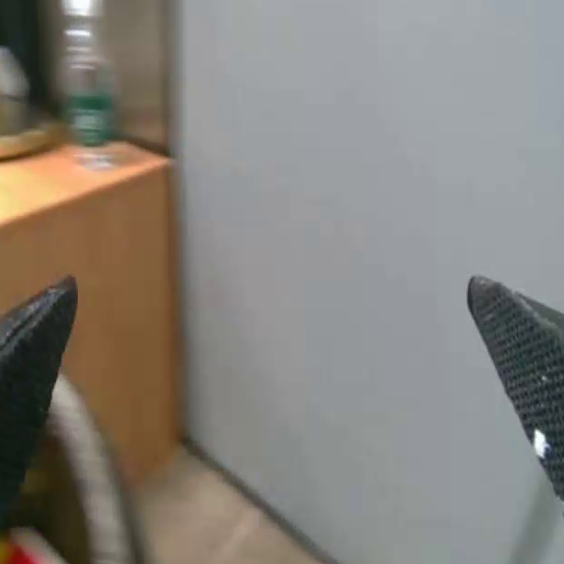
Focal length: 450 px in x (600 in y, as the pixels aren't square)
Find the true width of the green label. Round it.
5 cm

